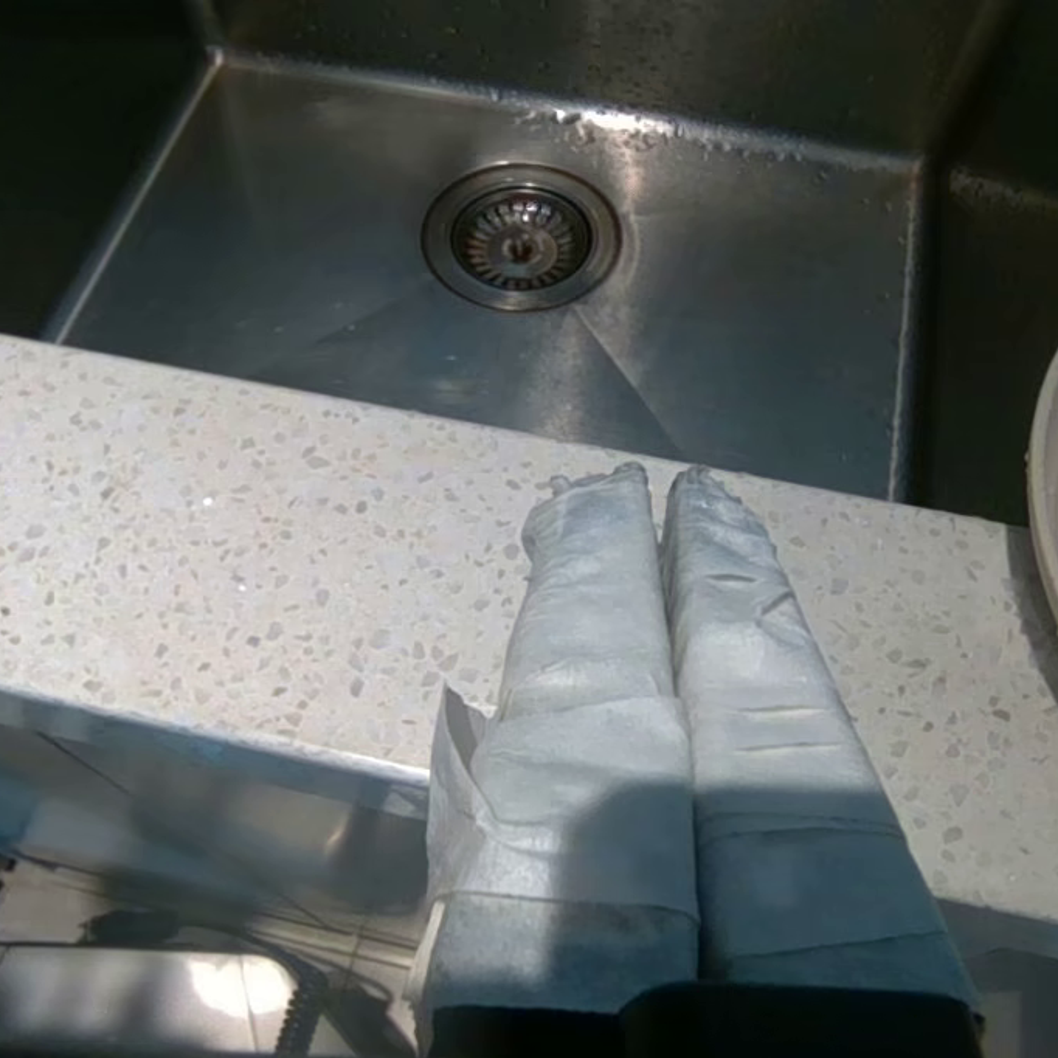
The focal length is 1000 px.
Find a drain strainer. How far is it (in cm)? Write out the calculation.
Pixel: (520, 238)
Edge pixels: (424, 237), (618, 237)
Apparent size = 618 − 424 = 194 px
True size ≈ 11.4 cm
Depth = focal length × true size / apparent size = 1000 × 11.4 / 194 = 58.8 cm
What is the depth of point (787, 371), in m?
0.540
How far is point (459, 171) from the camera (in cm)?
61.0
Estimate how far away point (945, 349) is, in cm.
49.6
